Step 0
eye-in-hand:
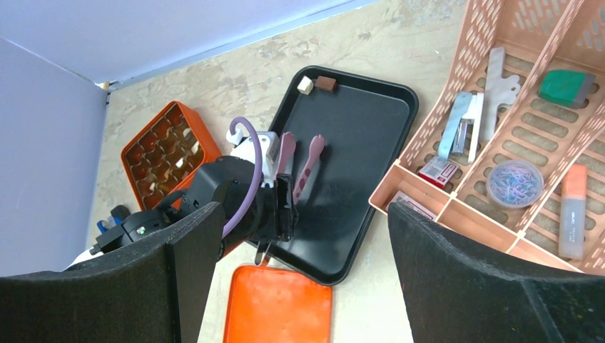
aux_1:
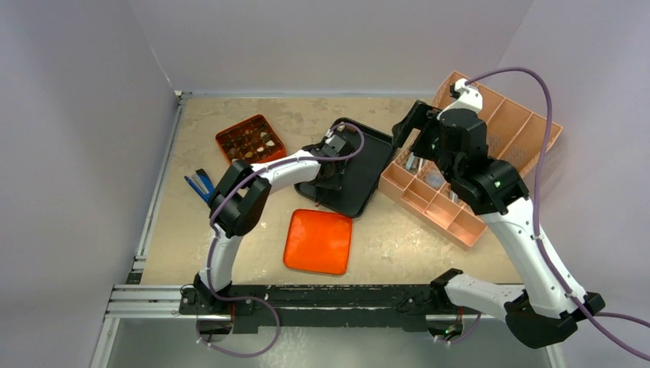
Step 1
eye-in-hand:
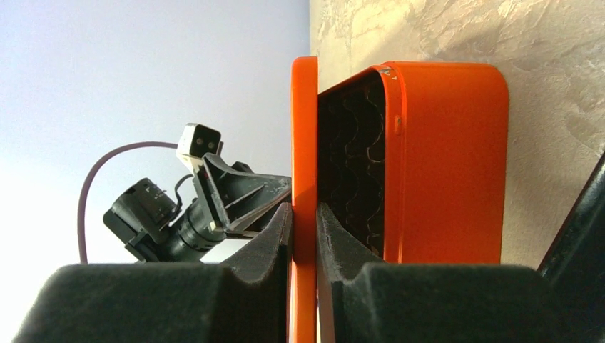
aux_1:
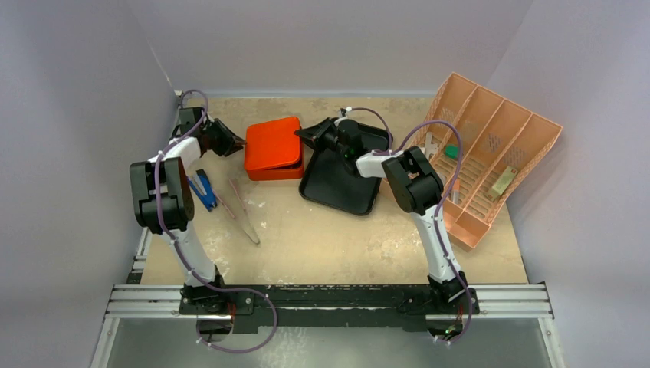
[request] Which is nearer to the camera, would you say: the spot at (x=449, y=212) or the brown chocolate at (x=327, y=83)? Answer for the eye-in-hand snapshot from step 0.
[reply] The spot at (x=449, y=212)
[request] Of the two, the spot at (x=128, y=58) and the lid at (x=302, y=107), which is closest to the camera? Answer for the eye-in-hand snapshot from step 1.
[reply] The lid at (x=302, y=107)
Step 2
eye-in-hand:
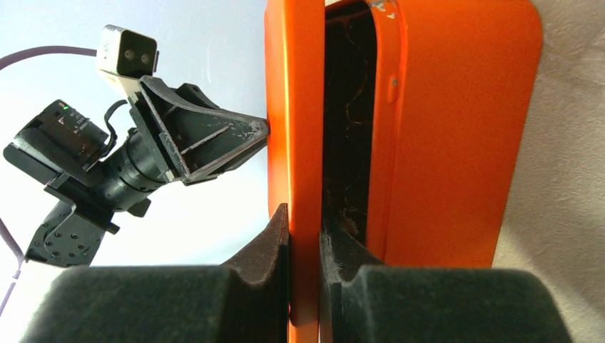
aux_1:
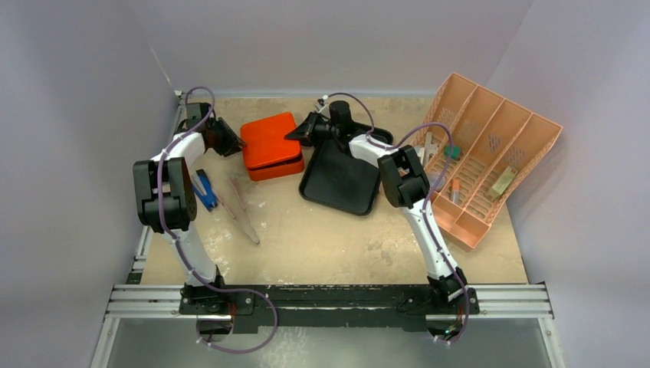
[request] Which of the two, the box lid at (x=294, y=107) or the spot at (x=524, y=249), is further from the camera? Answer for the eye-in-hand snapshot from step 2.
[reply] The spot at (x=524, y=249)
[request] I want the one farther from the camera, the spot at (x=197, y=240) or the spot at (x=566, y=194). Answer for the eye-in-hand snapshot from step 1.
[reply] The spot at (x=197, y=240)
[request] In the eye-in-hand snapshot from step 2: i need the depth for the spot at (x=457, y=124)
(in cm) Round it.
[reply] 10 cm
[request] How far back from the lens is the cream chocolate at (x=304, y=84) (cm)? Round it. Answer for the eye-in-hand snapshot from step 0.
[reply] 57 cm
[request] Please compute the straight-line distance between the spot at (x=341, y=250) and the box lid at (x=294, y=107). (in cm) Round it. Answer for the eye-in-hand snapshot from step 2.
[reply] 4 cm
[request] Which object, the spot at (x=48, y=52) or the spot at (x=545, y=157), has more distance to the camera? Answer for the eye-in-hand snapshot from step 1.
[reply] The spot at (x=48, y=52)
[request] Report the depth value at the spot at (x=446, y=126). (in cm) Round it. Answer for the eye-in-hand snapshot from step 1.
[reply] 14 cm
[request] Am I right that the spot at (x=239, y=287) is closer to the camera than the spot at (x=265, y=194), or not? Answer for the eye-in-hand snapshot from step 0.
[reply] No
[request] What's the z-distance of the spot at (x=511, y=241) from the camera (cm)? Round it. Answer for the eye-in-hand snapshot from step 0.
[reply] 36 cm
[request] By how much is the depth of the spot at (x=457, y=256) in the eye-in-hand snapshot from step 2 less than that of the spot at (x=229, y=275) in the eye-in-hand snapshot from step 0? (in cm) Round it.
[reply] 45 cm
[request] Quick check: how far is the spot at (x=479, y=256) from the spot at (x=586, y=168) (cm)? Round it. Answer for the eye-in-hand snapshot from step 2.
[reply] 5 cm
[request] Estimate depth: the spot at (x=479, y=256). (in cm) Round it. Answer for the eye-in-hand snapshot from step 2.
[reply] 13 cm
